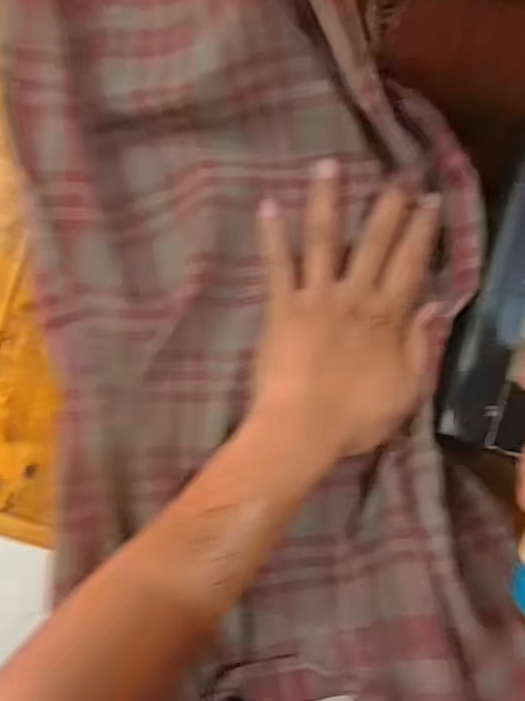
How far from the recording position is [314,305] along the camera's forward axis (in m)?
0.346

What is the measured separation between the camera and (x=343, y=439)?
1.022 feet

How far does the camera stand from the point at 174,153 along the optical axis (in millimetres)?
378

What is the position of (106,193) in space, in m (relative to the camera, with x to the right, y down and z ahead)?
(-0.099, -0.093, 0.371)

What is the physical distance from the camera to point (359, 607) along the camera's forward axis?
33.7 cm

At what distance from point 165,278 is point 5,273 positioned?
10.1cm

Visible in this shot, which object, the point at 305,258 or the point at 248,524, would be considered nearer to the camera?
the point at 248,524

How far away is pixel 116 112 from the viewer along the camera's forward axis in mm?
370

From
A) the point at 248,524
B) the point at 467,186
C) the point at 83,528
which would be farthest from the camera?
the point at 467,186

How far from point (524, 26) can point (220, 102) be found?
0.531ft

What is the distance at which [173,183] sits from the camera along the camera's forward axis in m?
0.378

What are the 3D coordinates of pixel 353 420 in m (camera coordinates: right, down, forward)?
(0.050, 0.042, 0.315)

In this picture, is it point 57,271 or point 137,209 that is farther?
point 137,209

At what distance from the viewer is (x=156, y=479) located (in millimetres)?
331

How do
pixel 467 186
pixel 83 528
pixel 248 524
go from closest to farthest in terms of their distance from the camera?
pixel 248 524 → pixel 83 528 → pixel 467 186

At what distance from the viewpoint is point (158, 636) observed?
0.252m

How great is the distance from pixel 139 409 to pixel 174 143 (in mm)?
170

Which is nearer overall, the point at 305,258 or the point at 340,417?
the point at 340,417

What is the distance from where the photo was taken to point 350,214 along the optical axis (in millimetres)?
373

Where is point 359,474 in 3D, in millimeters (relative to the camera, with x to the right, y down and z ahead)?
(59, 79, 345)

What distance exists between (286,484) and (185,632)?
0.090m

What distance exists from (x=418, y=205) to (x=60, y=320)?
0.227 m

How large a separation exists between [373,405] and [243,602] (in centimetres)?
14.2
